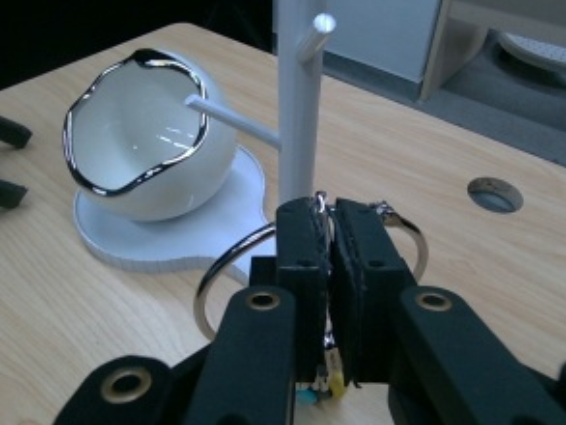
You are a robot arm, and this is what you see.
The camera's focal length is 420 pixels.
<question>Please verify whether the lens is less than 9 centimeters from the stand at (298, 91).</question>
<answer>no</answer>
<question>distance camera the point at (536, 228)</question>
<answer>35.9 centimeters</answer>
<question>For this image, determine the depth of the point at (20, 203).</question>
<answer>38.4 centimeters</answer>
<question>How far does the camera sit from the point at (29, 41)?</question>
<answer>102.9 centimeters</answer>
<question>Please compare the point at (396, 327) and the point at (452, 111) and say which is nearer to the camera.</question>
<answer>the point at (396, 327)</answer>
